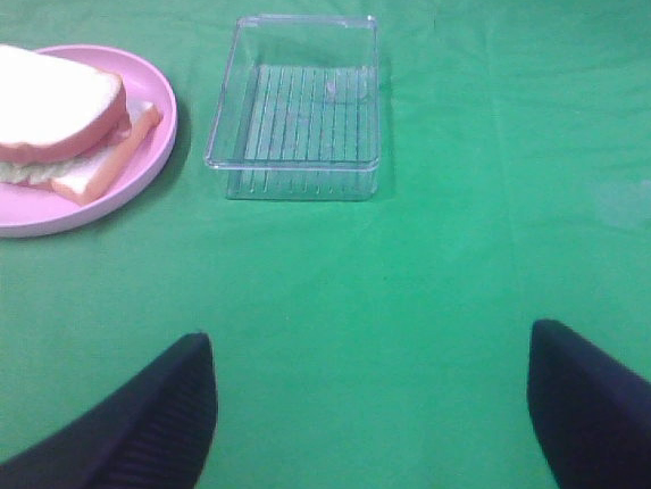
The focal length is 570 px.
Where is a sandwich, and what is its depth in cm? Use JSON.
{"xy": [72, 130], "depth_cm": 43.7}
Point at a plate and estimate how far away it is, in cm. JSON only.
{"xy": [31, 210], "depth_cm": 43.9}
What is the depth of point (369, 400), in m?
0.36
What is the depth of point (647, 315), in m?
0.40
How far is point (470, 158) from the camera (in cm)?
49.2
